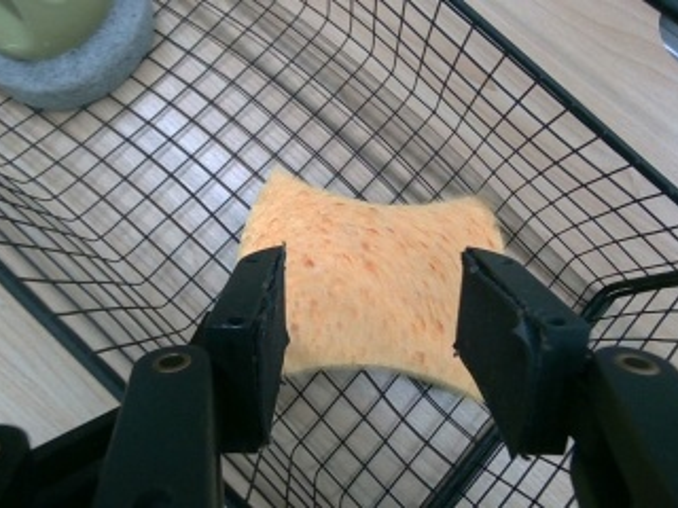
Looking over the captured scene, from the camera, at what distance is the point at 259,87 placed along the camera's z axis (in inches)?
8.24

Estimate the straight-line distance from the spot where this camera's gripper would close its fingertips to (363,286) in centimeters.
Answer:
4.7

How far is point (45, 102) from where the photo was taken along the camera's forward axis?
0.19 meters

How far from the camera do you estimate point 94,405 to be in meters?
0.18

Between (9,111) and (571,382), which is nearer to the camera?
(571,382)

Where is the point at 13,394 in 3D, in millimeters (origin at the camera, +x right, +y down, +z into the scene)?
(-128, 55, 178)

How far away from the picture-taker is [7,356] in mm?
181

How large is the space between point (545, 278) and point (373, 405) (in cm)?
9.3

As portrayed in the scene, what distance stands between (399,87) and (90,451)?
0.19 m

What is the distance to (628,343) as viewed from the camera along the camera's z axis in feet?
0.66

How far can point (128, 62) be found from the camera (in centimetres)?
19.6

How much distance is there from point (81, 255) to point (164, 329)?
47mm

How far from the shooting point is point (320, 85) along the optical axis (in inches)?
8.30

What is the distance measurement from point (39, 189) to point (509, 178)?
8.09 inches

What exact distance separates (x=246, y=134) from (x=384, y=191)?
0.07m

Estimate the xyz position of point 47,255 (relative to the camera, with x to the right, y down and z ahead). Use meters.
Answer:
(-0.122, 0.000, 0.190)

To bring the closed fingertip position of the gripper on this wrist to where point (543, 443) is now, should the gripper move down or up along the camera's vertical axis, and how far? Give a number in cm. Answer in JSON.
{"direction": "down", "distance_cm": 2.3}

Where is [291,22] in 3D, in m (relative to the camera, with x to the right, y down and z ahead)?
(-0.022, -0.109, 0.216)

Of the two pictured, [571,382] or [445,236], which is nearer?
[571,382]

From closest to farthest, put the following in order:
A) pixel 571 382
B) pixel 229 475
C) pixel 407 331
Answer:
pixel 571 382 → pixel 407 331 → pixel 229 475

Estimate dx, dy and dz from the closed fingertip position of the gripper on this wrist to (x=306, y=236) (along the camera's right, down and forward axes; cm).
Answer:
(-1.9, -1.3, 4.9)

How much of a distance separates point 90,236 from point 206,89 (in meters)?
0.08

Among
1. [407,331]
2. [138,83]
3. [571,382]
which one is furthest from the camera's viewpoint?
[138,83]

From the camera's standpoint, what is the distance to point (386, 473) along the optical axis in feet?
0.60

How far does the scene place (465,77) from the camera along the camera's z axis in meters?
0.22

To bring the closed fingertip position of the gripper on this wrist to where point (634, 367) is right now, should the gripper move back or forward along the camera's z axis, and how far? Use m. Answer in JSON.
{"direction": "back", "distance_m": 0.048}

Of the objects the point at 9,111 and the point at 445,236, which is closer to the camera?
the point at 445,236
